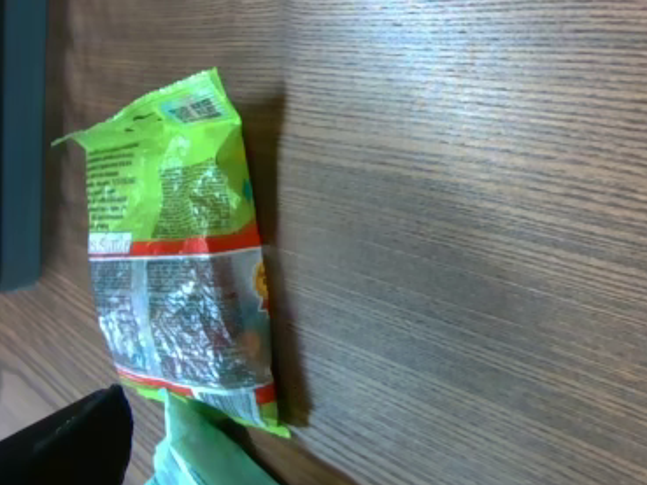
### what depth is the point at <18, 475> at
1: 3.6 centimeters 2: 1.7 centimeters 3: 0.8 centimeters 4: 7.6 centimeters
4

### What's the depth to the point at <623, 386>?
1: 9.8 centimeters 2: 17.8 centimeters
2

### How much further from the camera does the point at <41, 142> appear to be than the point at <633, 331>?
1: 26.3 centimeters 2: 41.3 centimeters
1

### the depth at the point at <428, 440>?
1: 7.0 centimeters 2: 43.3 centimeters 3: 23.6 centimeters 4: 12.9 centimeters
3

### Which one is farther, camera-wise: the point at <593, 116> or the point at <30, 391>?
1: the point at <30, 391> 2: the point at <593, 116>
1

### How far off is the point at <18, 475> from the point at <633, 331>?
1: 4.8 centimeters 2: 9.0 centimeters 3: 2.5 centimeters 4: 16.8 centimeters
4

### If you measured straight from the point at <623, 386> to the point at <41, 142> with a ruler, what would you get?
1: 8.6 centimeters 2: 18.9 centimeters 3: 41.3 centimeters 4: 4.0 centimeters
3

